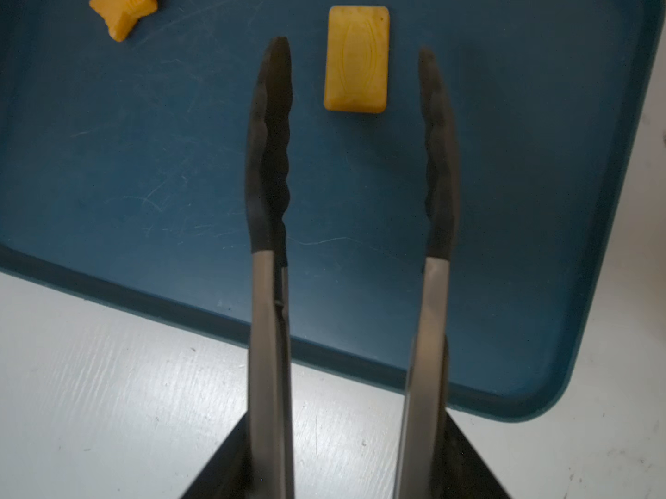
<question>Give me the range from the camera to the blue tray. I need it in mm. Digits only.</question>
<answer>191</answer>
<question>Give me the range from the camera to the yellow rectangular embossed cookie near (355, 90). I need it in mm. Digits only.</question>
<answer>182</answer>
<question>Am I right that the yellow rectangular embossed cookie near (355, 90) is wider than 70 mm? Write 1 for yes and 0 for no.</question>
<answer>0</answer>
